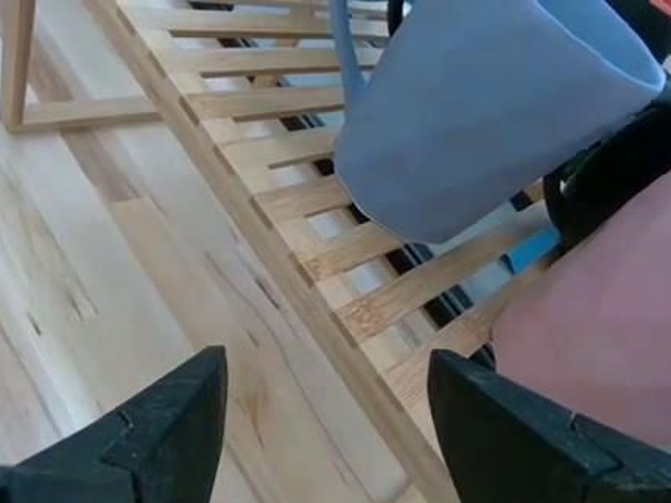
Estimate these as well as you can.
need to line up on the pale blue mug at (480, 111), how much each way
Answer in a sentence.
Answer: Move 2.2 inches to the right and 2.0 inches up to align with the pale blue mug at (480, 111).
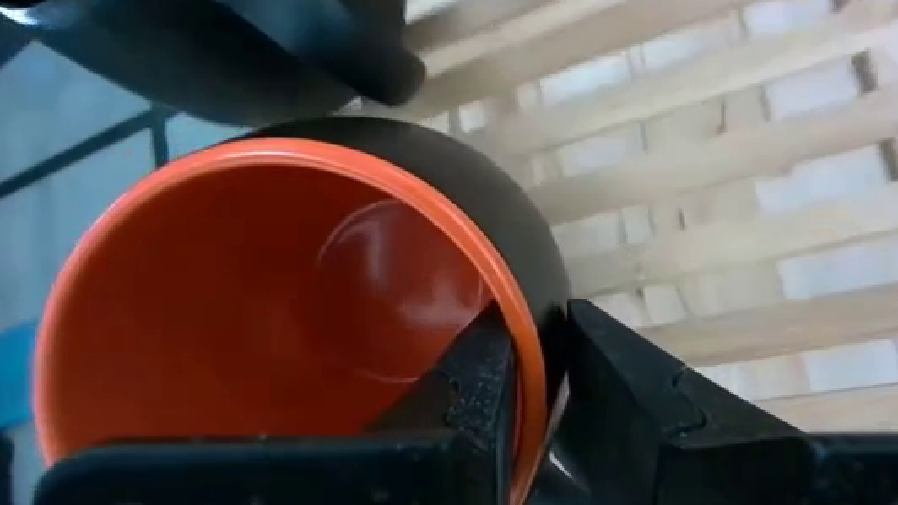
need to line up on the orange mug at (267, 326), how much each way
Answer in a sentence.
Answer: Move 2.6 inches to the left and 0.5 inches down to align with the orange mug at (267, 326).
